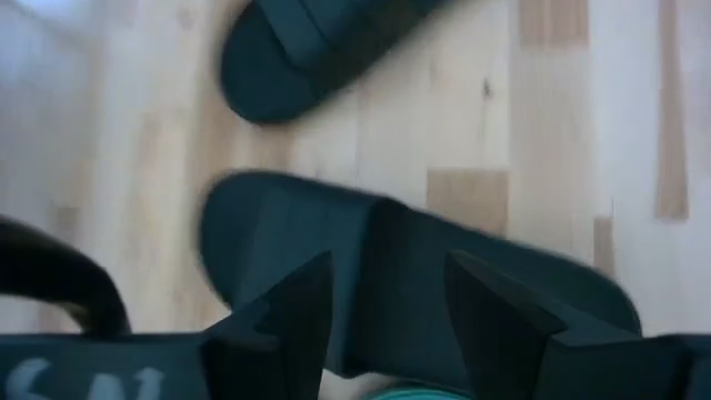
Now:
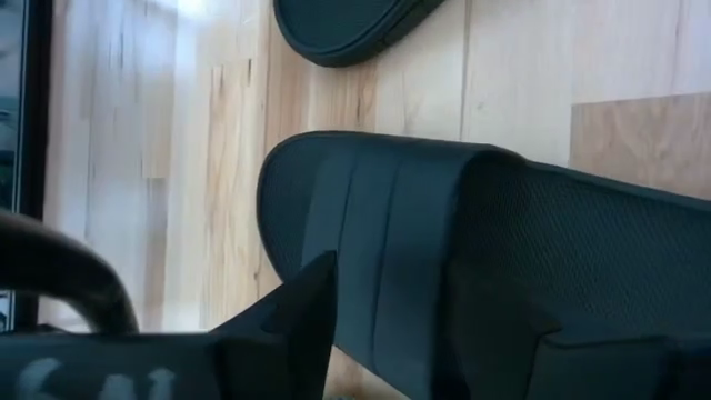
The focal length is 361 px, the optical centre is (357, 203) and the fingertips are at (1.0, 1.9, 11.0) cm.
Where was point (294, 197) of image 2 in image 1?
[235, 224]
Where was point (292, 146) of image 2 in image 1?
[233, 182]
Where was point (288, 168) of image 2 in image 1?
[230, 200]
